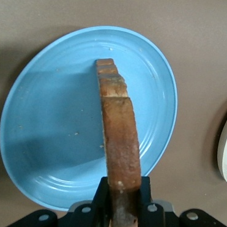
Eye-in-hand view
Question: Tell me if the plate at pixel (52,122) is further right than the fingers.
A. No B. Yes
Answer: A

Question: wrist cam: the slice at pixel (119,128) above or below the jaws' center line, how far
A. 4.9 cm up B. 4.9 cm down
Answer: A

Question: find the forward offset of the plate at pixel (52,122) from the fingertips along the approach axis
A. 4.5 cm B. 6.7 cm C. 9.9 cm D. 3.0 cm
Answer: B

Question: Robot, how far up or down in your own frame do you need to shift to line up with the plate at pixel (52,122)?
A. 3.6 cm down B. 3.6 cm up
Answer: B

